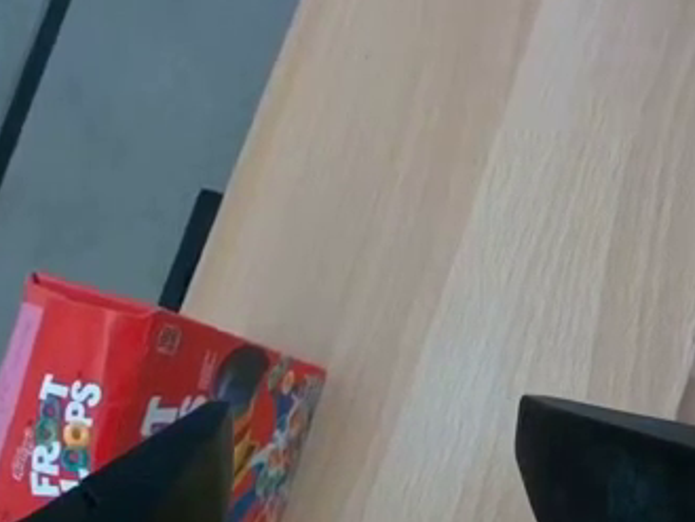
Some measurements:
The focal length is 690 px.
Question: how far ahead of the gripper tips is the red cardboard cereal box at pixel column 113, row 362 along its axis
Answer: Roughly 5.2 centimeters

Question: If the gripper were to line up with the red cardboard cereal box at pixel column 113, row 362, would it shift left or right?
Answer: Left

